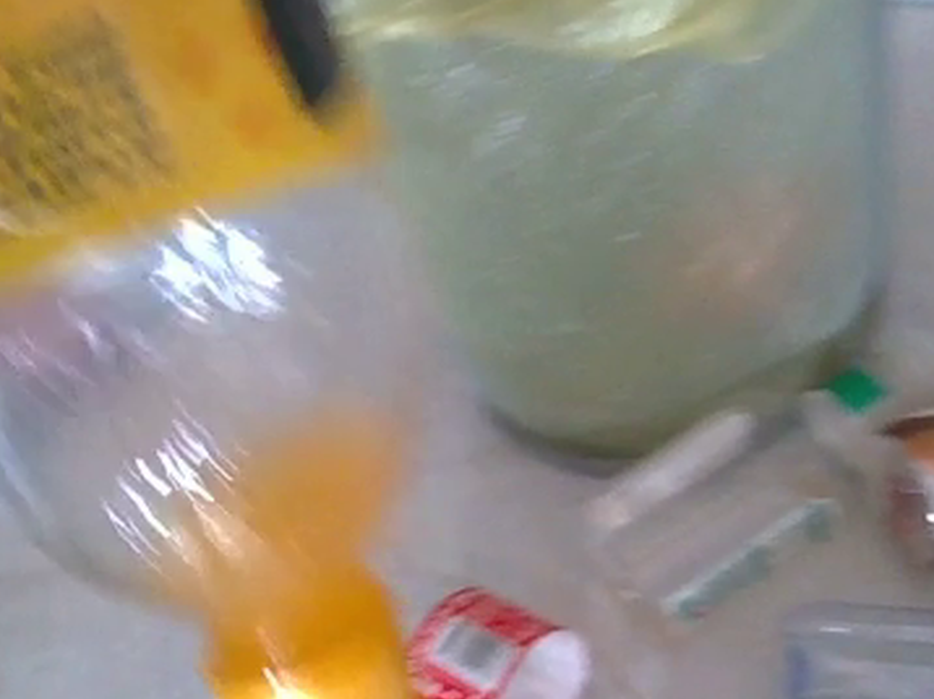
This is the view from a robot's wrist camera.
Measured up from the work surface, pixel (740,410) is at 3.9cm.
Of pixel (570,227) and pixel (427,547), pixel (570,227) is higher.
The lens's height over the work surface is 39.2cm.
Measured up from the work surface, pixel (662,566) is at 3.3cm.
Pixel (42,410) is 32.7cm above the work surface.
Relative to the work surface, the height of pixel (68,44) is 35.5cm.
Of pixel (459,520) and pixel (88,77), pixel (459,520) is lower.
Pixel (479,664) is 6.3cm above the work surface.
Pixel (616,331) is 10.5cm above the work surface.
